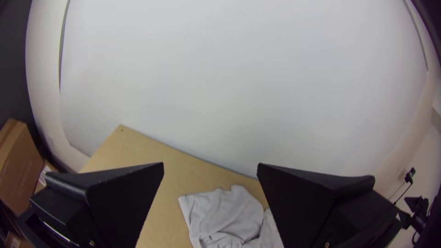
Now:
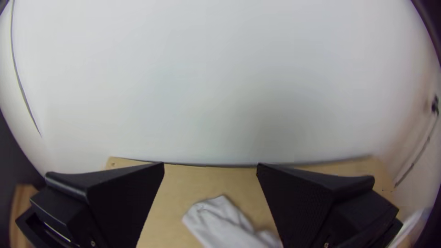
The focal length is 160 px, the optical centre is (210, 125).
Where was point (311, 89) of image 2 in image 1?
[283, 125]
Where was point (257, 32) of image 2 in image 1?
[258, 78]
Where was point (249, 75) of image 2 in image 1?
[243, 102]
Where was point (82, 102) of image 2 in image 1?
[123, 75]
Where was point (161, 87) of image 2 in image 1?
[186, 90]
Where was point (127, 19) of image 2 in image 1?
[183, 37]
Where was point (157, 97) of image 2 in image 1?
[181, 95]
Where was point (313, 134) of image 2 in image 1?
[277, 159]
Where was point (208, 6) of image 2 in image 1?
[235, 52]
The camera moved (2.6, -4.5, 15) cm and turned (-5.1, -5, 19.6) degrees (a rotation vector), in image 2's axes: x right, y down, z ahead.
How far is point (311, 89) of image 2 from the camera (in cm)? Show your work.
Same point in image 1: (283, 125)
Lens distortion: too large to triangulate
Depth ≈ 30.0 cm
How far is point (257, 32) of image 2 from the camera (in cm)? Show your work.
Same point in image 1: (258, 78)
Lens distortion: too large to triangulate
Depth ≈ 22.8 cm
